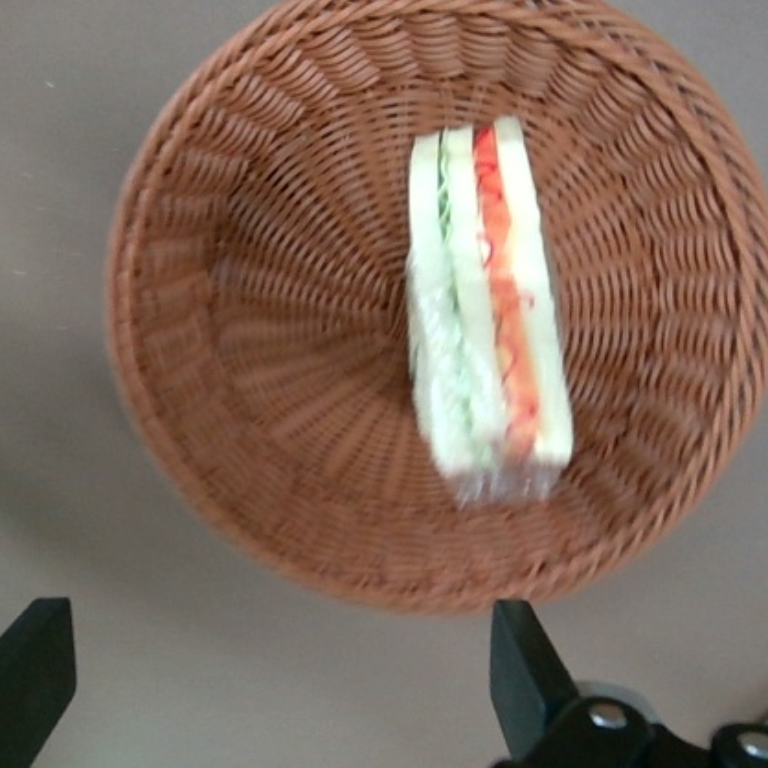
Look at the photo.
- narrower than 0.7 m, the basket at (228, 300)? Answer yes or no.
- Yes.
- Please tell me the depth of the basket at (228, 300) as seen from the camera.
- That's 0.367 m.
